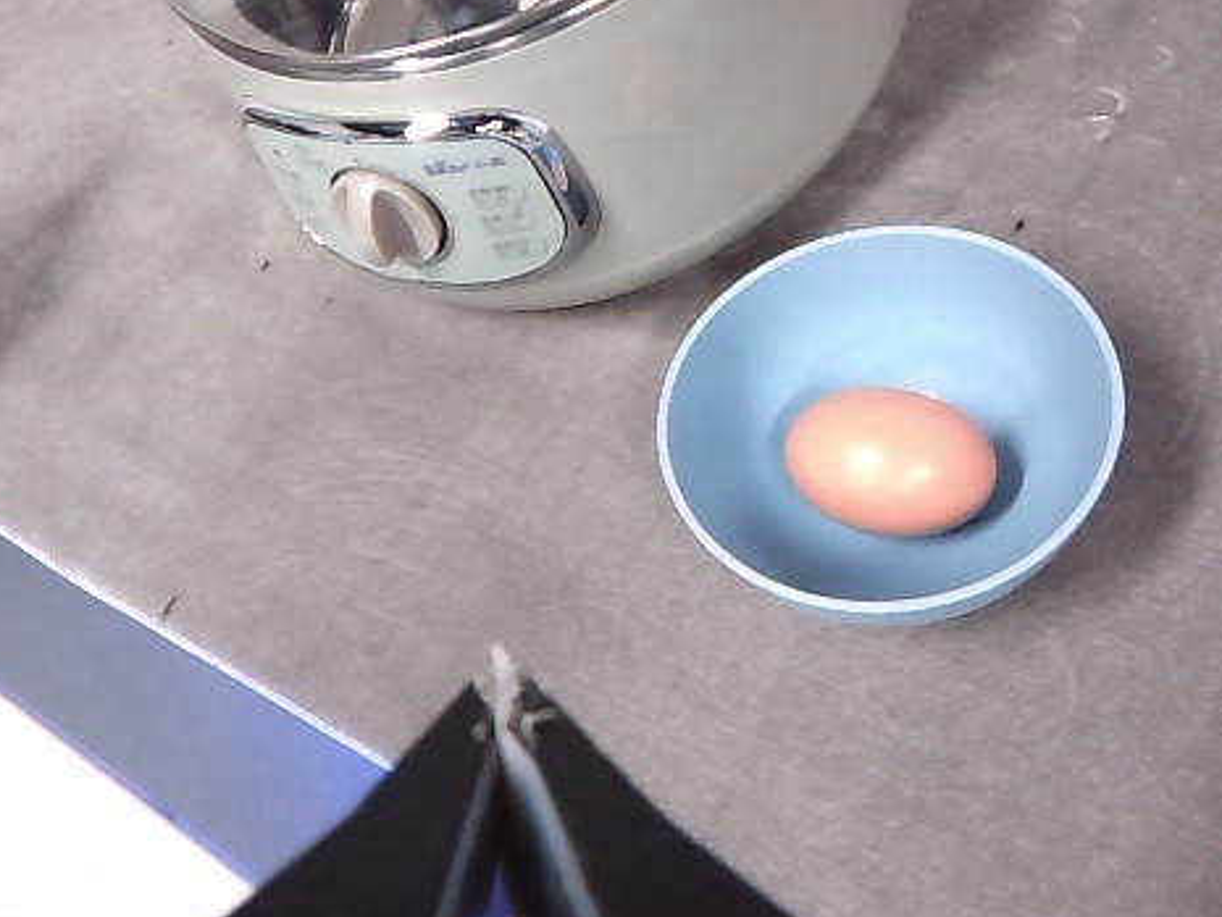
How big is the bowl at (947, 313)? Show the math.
Physical size ≈ 11.9 cm
Edges: (658, 424), (1123, 424)
Apparent size = 1123 - 658 = 465 px
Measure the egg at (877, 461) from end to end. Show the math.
Physical size ≈ 5.6 cm
Edges: (787, 461), (994, 461)
Apparent size = 994 - 787 = 207 px
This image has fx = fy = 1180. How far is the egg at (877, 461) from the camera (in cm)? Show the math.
Distance from the camera = focal length · physical size / apparent size = 1180 · 5.6 / 207 = 31.9 cm
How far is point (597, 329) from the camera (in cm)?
43.5
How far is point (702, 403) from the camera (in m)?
0.354
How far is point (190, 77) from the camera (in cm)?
59.1
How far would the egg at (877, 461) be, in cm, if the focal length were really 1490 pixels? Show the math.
Distance from the camera = focal length · physical size / apparent size = 1490 · 5.6 / 207 = 40.3 cm
